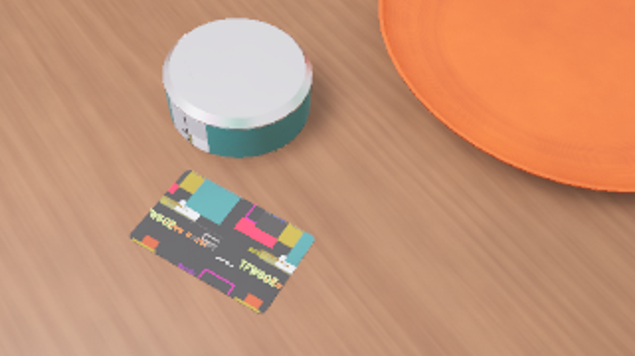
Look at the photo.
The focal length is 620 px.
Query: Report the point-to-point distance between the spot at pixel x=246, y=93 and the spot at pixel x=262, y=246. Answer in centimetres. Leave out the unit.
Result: 8.5
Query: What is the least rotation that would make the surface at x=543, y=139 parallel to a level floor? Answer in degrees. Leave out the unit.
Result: 10
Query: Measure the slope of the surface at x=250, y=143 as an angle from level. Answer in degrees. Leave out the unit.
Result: 90
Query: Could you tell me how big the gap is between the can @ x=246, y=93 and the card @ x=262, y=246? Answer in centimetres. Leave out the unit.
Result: 1.4
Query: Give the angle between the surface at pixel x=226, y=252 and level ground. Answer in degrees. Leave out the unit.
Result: 0
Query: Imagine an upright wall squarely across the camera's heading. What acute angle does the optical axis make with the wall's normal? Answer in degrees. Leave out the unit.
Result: 54
